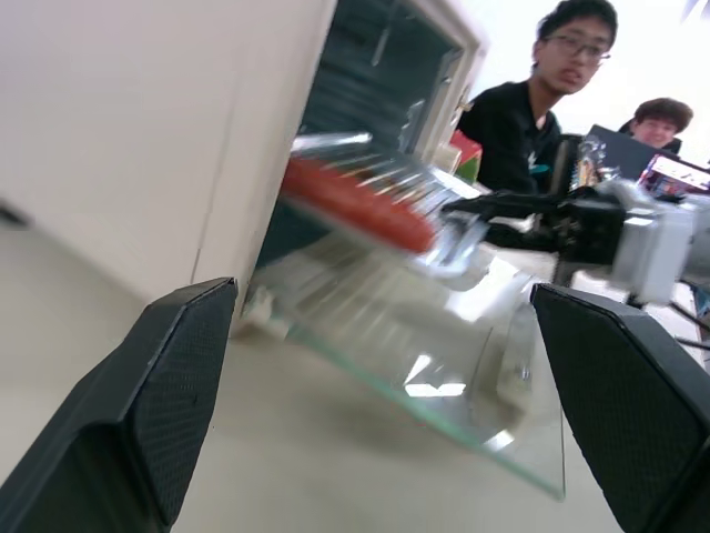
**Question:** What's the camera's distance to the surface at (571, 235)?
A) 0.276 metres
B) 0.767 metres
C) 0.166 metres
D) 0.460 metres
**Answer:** A

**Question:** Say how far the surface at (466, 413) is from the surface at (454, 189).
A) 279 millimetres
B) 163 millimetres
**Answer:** B

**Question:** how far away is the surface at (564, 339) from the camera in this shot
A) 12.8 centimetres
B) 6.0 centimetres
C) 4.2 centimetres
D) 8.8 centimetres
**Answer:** D

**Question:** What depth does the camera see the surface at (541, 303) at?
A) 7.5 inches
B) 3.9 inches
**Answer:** B

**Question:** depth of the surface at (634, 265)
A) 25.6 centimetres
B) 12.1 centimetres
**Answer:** A

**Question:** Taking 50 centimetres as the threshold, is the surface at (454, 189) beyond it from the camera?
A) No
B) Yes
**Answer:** A

